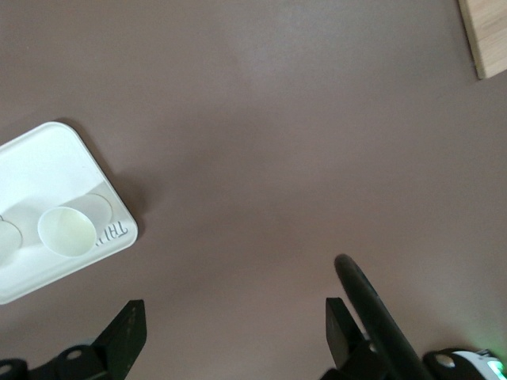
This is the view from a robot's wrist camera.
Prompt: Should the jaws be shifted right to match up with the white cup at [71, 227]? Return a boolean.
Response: False

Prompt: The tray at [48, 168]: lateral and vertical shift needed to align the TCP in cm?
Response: left 30.0; up 6.0

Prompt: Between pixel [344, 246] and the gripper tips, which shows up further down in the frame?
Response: The gripper tips

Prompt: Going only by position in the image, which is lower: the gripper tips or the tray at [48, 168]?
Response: The gripper tips

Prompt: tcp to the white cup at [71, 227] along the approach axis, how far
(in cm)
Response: 26.8

